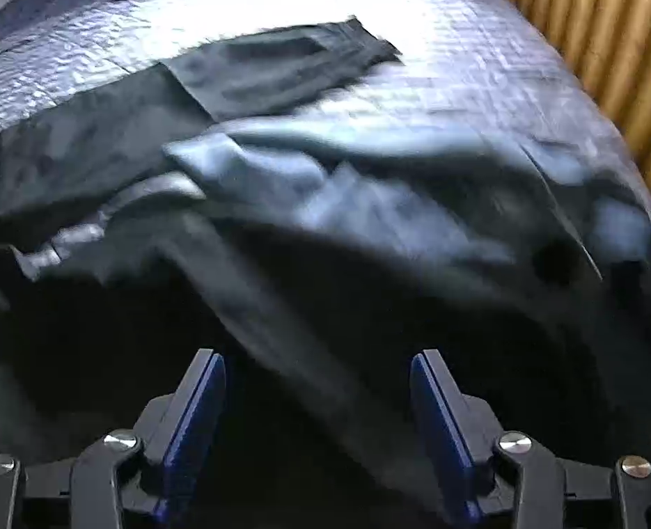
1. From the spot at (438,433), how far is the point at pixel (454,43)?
roughly 48.9 cm
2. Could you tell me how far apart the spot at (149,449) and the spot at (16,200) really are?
roughly 41.2 cm
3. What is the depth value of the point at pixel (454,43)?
roughly 44.8 cm
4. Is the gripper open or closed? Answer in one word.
Open
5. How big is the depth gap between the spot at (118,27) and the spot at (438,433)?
roughly 48.6 cm
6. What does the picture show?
A two-fingered gripper is in front of dark, crumpled fabric that looks like clothing, lying on a shiny, silvery textured surface.
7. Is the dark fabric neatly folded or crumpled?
Crumpled
